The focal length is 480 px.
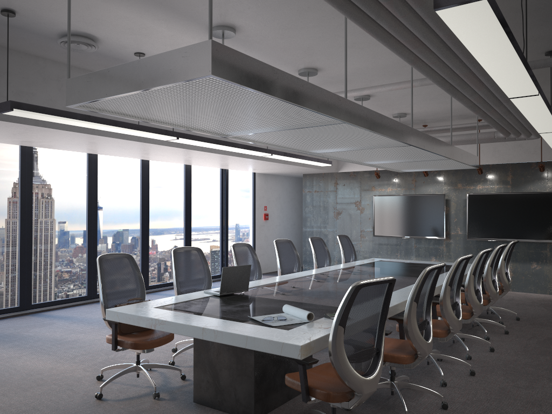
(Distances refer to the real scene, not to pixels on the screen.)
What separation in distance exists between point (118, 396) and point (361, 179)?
8.30m

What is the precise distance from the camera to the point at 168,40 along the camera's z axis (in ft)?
16.4

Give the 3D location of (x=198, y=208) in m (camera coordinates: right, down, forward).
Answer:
(-1.69, 0.04, 10.44)

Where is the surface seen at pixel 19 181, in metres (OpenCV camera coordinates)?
(-3.90, -0.38, 7.26)

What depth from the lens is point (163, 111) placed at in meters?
3.60

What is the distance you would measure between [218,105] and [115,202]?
5858 millimetres

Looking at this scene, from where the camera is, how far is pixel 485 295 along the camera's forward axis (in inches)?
248

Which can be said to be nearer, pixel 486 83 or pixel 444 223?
pixel 486 83

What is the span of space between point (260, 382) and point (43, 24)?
12.6 ft

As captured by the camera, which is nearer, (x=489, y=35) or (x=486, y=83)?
(x=489, y=35)

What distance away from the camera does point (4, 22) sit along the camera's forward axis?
4524mm

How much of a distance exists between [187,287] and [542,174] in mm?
7382

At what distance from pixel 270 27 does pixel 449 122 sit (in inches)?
237

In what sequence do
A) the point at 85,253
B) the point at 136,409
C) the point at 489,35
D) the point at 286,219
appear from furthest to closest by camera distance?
the point at 286,219 → the point at 85,253 → the point at 136,409 → the point at 489,35

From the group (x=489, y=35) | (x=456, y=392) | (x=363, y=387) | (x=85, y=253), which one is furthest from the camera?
(x=85, y=253)

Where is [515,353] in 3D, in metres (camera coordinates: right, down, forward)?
(2.63, 1.62, 5.27)

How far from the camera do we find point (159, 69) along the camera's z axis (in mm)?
2811

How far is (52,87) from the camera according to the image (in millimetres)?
5647

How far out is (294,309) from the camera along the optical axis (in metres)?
3.68

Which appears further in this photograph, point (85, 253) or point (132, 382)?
point (85, 253)

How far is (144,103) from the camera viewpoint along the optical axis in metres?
3.35

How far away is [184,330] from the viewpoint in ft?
11.3

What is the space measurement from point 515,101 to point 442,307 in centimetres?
190
